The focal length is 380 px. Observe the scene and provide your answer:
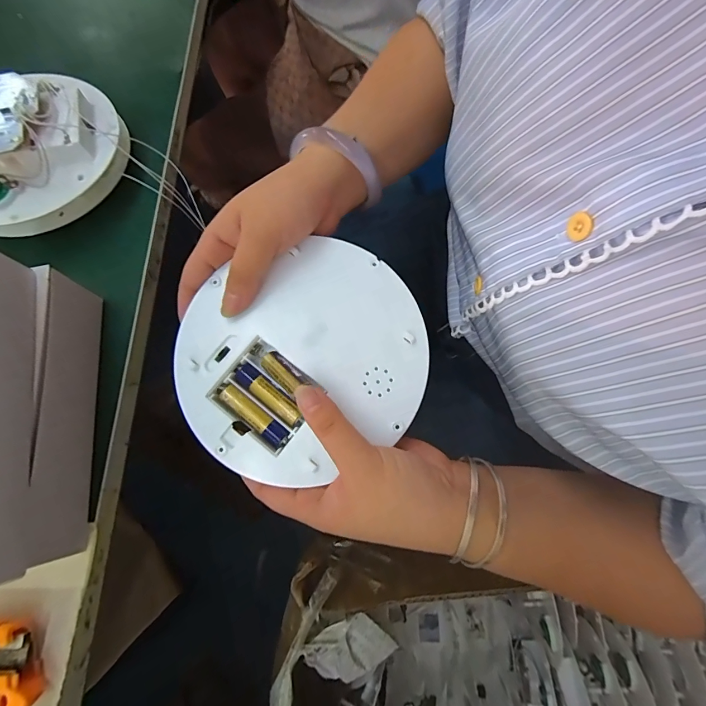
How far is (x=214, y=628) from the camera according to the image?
86.1 centimetres

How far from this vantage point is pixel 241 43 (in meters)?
0.697

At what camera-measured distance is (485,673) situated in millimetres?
534

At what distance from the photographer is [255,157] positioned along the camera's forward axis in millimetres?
683

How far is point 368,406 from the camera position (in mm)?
228

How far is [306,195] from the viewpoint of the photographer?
0.747 feet

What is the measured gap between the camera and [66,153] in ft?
0.915

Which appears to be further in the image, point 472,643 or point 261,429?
point 472,643

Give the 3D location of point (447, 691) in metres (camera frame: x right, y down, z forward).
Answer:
(0.123, 0.433, 0.521)

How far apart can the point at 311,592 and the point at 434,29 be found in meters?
0.471

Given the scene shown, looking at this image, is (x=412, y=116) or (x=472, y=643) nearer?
(x=412, y=116)

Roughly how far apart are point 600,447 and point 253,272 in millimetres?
215

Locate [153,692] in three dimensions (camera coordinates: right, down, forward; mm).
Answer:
(-379, 639, 781)

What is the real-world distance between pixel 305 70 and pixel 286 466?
584mm

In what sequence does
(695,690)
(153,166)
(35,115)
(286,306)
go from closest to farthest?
(286,306) < (35,115) < (153,166) < (695,690)

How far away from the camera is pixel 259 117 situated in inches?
25.76

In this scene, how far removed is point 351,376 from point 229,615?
2.932ft

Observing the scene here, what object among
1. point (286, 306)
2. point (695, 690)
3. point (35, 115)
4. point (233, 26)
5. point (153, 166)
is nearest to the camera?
point (286, 306)

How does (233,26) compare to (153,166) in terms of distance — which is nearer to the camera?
(153,166)

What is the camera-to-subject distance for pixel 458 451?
1.240 ft

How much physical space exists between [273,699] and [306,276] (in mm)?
339

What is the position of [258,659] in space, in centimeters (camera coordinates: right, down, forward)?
(-19.7, 63.6, 84.9)

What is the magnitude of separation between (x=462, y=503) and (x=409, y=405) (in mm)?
59
